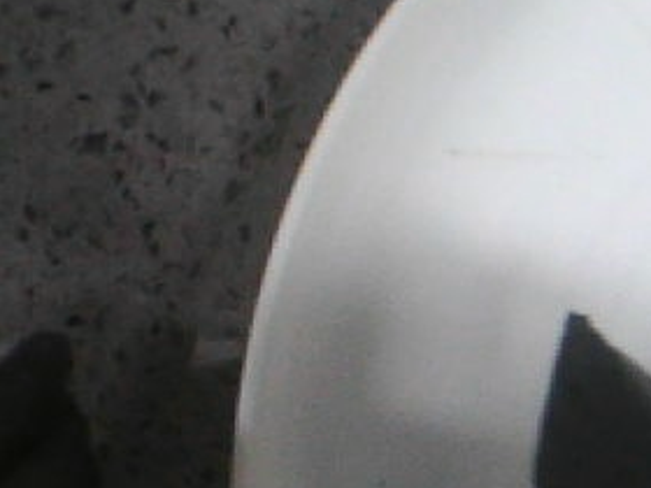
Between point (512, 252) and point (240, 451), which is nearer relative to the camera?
point (240, 451)

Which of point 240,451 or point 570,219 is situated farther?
point 570,219

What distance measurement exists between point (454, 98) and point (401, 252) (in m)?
0.019

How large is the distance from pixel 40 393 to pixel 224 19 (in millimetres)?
54

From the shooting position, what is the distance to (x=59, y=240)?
0.440ft

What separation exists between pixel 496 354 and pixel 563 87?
0.035 metres

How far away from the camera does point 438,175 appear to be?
13.5 cm

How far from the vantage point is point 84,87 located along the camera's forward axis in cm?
13.5

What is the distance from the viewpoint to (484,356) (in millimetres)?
145

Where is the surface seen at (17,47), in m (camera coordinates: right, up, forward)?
(-0.036, 0.023, 0.134)

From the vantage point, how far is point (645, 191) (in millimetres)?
151

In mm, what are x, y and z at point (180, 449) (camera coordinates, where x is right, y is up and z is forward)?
(-17, -24, 137)

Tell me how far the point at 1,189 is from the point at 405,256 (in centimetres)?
4.8

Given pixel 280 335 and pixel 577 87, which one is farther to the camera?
pixel 577 87

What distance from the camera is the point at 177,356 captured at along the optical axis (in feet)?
0.449

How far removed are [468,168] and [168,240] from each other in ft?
0.122

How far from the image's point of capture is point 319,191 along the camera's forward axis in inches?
4.75

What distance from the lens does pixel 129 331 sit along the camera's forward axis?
13.6cm

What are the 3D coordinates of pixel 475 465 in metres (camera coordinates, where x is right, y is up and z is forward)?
(0.019, -0.028, 0.145)

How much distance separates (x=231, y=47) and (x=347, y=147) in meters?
0.027

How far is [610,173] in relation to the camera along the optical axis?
0.487ft
